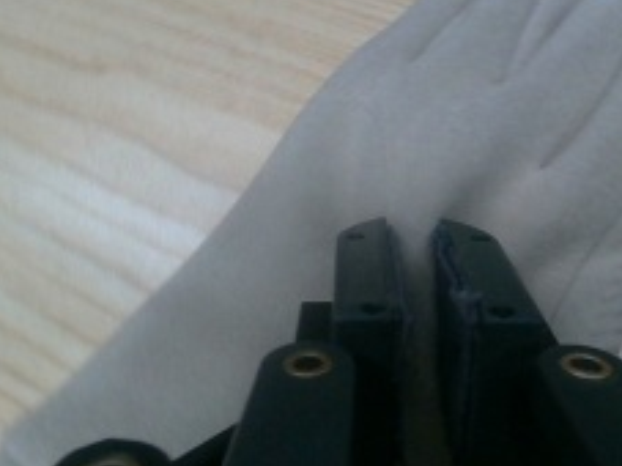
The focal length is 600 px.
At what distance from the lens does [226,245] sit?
102 millimetres

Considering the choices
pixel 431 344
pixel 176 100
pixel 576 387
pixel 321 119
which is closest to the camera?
pixel 576 387

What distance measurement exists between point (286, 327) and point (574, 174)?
57 millimetres

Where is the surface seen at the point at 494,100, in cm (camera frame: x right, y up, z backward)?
(3.6, 2.6, -11.5)

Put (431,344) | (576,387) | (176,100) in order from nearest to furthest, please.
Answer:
(576,387) → (431,344) → (176,100)

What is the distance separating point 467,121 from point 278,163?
3.6cm

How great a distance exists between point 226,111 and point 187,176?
0.82 inches

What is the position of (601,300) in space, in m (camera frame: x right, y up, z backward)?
(0.048, -0.011, -0.096)

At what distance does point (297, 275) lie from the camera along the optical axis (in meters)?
0.096

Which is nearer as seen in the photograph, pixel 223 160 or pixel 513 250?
pixel 513 250

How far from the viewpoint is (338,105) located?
0.119m

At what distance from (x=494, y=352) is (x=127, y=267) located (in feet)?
0.259

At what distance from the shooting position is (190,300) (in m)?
0.097

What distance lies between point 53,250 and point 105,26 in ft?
0.230

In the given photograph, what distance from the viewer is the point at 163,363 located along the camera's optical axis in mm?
90

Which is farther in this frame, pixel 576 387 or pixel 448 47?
pixel 448 47

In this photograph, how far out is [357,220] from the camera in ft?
0.327

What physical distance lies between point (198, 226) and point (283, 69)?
5.0 centimetres

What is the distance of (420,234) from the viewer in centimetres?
9.8

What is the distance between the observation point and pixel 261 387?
6.5 centimetres

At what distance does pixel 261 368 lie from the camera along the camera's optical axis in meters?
0.069

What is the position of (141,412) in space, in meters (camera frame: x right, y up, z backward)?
(-0.024, -0.025, -0.085)

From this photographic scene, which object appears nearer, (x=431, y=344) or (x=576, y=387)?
(x=576, y=387)
